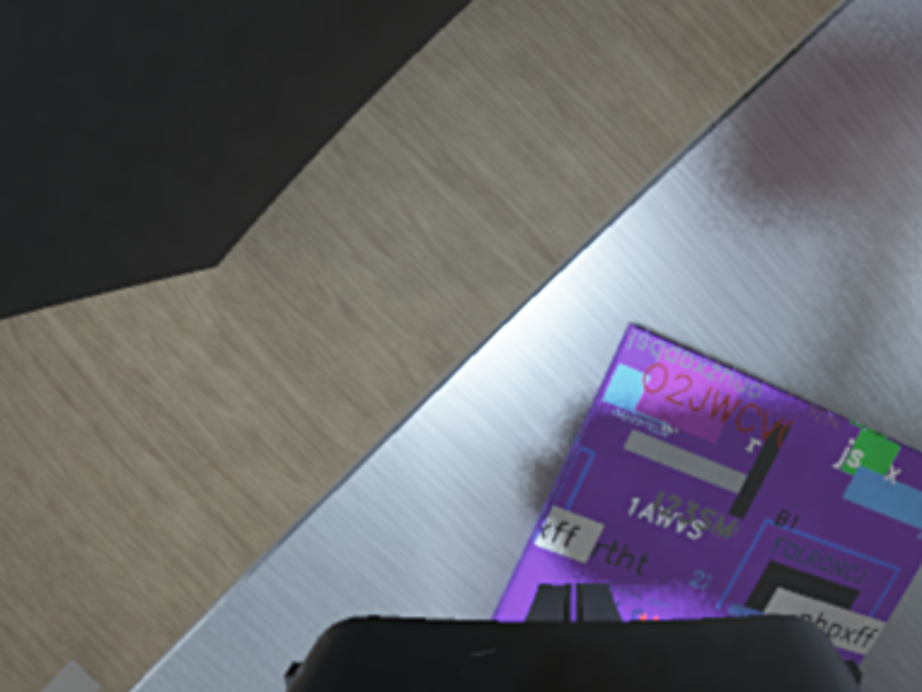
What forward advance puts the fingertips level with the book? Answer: 122 mm
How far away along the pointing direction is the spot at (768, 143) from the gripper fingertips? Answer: 131 mm
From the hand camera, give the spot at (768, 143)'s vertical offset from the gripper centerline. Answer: Up 119 mm
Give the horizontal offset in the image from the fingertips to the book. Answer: Right 64 mm
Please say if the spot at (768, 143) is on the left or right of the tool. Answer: Right
